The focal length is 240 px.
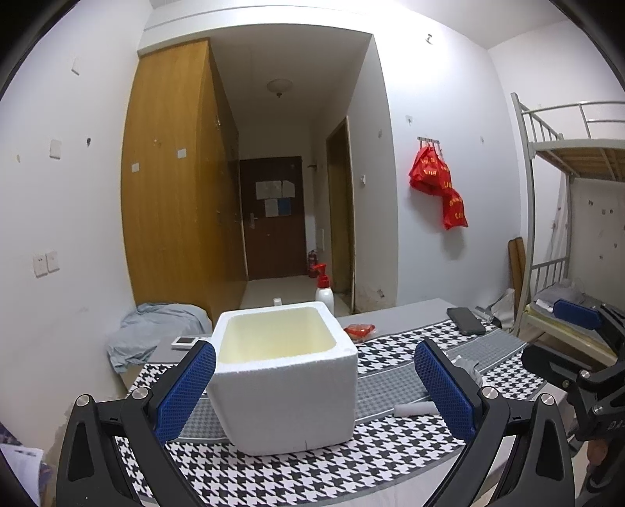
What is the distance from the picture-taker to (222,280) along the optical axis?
6.711 feet

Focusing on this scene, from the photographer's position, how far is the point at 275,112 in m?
2.880

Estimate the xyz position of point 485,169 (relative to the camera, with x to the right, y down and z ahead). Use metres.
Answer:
(1.479, -0.882, 1.550)

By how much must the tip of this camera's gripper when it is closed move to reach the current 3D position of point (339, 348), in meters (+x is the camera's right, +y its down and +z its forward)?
(0.028, 0.051, 0.127)

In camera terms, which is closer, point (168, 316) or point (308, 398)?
point (308, 398)

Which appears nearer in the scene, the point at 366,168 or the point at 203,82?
the point at 203,82

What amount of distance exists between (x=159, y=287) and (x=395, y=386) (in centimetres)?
155.7

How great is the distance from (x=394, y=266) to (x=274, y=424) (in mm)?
1508

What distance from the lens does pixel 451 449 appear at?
0.749 ft

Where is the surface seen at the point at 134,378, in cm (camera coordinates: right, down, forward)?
(-98.4, 58.6, 94.5)

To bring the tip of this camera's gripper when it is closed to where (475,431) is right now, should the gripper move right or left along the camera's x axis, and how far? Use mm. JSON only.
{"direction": "right", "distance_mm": 53}

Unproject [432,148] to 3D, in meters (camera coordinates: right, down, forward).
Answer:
(0.812, -0.847, 1.358)

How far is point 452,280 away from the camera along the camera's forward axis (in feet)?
5.530

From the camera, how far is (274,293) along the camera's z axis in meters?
3.342

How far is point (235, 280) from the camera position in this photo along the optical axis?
2.749 meters

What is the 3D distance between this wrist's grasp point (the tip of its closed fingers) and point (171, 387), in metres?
0.081

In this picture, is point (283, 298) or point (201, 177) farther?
point (283, 298)

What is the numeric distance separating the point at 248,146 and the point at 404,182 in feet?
10.173

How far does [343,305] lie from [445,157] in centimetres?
190.2

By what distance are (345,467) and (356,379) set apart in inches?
5.38

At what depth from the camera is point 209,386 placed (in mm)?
220

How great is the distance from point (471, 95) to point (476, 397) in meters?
2.501

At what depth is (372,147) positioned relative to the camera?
167.4 centimetres

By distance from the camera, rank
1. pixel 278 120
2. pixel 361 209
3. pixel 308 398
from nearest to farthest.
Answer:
pixel 308 398
pixel 361 209
pixel 278 120

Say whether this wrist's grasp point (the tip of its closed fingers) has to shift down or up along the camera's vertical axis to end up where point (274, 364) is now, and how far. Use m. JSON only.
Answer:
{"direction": "down", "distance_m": 0.061}

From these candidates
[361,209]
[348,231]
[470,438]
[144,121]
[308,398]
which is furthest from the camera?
[348,231]

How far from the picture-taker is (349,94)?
1.853 meters
